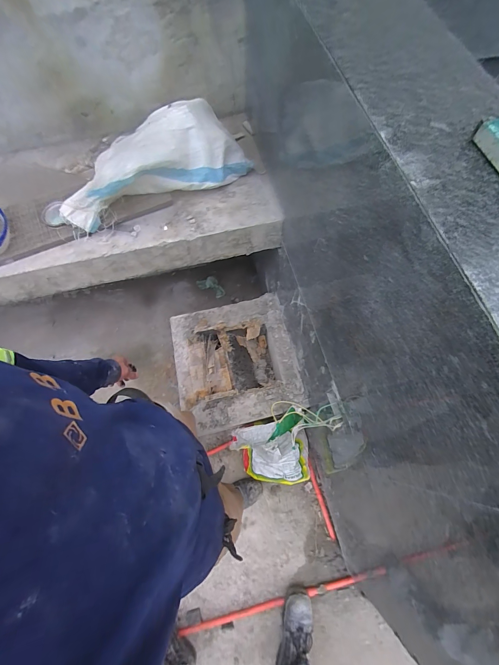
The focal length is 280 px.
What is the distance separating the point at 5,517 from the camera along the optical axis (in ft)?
0.545

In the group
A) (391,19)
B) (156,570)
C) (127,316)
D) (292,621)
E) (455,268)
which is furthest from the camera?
(127,316)

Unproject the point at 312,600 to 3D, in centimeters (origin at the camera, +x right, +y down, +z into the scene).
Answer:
(24.2, 102.7, 108.1)

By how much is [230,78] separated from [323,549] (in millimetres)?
1691

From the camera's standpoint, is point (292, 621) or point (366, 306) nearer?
point (366, 306)

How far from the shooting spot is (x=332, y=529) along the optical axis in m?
1.151

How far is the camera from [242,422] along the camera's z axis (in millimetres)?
1035

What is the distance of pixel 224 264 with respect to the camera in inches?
59.48

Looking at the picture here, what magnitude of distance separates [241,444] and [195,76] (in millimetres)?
1147

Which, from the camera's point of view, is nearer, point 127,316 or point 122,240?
point 122,240

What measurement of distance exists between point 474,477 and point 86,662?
0.409 metres

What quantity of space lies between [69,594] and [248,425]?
3.083ft

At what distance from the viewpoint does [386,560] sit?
1091 millimetres

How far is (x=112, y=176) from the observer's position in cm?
71.6

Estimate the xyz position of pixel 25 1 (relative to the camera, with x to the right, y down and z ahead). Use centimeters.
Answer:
(-50.2, -74.3, 63.4)

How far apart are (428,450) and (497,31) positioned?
967 mm

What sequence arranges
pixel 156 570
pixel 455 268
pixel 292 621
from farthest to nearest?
pixel 292 621 > pixel 455 268 > pixel 156 570

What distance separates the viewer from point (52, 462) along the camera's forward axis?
21.6 cm

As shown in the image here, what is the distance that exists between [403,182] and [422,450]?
383 millimetres

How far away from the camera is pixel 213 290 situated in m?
1.536

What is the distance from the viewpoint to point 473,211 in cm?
31.5

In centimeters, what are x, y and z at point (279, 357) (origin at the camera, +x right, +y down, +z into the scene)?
(12.2, 10.0, 113.2)

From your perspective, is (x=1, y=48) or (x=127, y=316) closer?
(x=1, y=48)
